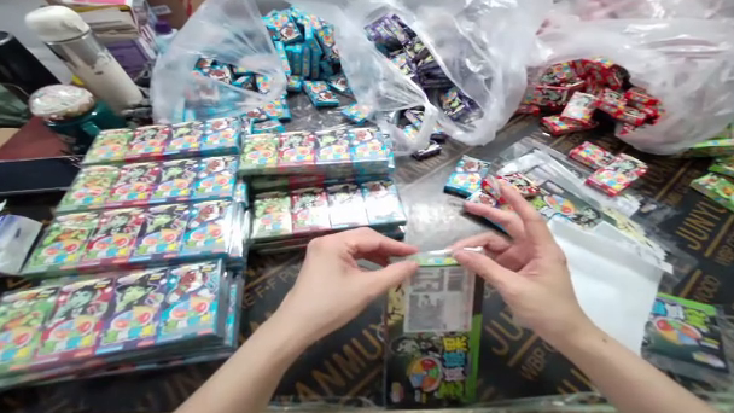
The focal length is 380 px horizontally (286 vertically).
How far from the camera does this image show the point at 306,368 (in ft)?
1.476

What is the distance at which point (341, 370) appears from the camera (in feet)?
1.477

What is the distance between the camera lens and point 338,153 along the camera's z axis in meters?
0.486

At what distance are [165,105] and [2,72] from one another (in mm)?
235

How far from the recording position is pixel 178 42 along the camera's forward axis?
0.481 metres

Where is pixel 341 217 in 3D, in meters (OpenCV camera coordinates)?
(-0.032, 0.015, 0.497)

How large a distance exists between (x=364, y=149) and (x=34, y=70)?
0.542 meters

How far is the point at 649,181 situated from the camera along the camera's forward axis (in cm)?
59.6

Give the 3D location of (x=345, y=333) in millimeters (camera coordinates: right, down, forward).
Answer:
(-23, 175, 469)

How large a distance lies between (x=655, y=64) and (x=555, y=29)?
0.226 m

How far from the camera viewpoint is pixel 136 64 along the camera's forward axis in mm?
658

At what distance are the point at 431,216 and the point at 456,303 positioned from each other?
20.5 centimetres

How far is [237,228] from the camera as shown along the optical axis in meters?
0.448

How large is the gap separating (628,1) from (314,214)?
2.321ft

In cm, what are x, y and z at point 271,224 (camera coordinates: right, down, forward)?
(-11.7, 2.6, 48.7)

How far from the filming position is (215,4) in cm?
45.3

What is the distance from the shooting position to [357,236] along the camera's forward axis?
31.7 centimetres
